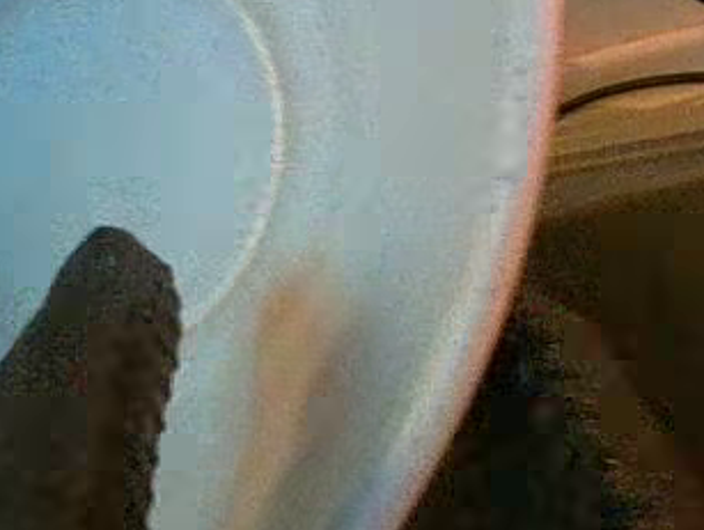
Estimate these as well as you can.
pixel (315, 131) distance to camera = 12.8 centimeters.
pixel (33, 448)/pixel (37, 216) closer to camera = Pixel (33, 448).
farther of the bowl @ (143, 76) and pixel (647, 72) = Pixel (647, 72).
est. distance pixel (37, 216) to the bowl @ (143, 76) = 3.4 centimeters.
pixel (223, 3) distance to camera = 14.1 centimeters.
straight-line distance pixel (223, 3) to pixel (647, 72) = 40.3 centimeters.
